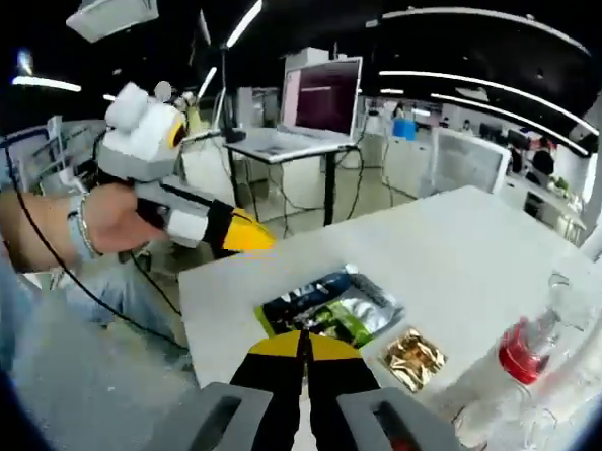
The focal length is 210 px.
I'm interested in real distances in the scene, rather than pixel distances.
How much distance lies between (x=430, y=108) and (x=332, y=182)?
4747 millimetres

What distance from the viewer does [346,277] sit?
293 mm

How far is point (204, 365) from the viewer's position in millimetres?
176

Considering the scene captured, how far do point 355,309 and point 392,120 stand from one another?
3.004 m

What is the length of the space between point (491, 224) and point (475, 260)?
0.849 feet

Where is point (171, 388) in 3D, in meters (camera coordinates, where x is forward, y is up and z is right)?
(0.129, -0.150, -0.124)

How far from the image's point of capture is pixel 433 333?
196 mm

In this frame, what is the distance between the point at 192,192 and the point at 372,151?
10.766 feet

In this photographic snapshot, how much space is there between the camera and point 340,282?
0.933 ft

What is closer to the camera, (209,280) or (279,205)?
(209,280)

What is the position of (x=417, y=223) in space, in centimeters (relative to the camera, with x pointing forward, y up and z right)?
(43.2, 0.7, 26.0)

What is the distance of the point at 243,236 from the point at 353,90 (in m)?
0.490

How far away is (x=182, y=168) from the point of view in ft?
4.359

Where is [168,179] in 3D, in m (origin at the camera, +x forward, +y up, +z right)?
(0.180, 0.047, -0.131)

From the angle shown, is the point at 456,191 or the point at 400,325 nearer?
the point at 400,325

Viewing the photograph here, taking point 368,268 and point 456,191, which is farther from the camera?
point 456,191

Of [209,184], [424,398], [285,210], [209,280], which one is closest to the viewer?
[424,398]

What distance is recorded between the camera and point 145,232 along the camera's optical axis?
0.168 m

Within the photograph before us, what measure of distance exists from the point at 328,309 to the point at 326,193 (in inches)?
23.93

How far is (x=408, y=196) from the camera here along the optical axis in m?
2.546

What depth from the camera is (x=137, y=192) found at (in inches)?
5.26

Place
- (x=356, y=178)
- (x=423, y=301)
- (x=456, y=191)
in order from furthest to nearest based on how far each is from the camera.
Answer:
(x=356, y=178) > (x=456, y=191) > (x=423, y=301)

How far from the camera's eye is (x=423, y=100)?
372.1 cm
